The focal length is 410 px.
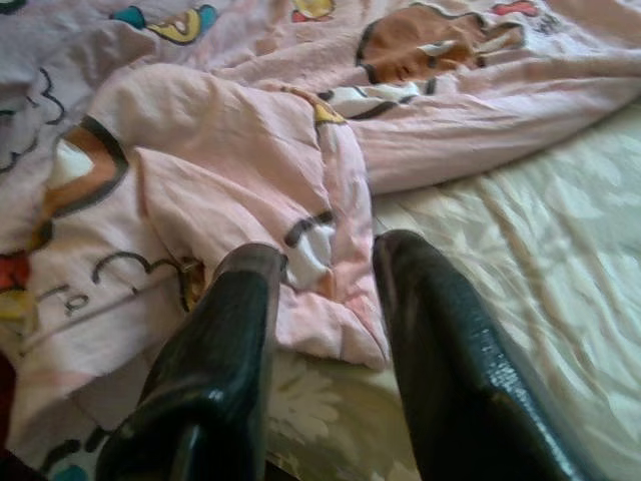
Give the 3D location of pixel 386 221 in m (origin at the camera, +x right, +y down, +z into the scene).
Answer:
(0.065, -0.014, 0.368)

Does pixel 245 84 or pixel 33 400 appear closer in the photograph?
pixel 33 400

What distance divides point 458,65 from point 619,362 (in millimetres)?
351

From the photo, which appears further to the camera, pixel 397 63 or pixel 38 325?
pixel 397 63

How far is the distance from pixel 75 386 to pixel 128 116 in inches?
7.72

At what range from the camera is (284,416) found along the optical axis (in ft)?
1.050

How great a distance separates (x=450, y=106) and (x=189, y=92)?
0.251 metres

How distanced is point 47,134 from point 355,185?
0.956 feet

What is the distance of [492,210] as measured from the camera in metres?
0.375

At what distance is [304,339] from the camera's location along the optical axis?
272 millimetres

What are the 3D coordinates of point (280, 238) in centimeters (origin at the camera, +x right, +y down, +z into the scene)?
(-2.4, 0.2, 28.6)

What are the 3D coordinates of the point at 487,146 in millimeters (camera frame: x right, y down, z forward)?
(169, -88, 390)

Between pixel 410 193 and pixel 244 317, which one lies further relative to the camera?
pixel 410 193

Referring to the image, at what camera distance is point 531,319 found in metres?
0.316

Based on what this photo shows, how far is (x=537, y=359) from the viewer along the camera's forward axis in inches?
11.77

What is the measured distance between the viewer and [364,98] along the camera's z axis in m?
0.414

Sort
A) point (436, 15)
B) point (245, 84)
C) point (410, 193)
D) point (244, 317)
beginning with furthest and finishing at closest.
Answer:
point (436, 15)
point (245, 84)
point (410, 193)
point (244, 317)

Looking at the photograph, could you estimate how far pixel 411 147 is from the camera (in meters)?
0.374

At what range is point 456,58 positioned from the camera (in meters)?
0.483

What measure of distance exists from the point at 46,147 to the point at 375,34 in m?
0.395

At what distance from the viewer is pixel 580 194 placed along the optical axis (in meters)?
0.387

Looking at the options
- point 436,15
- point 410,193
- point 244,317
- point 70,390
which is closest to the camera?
point 244,317

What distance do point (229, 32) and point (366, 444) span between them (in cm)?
47.2
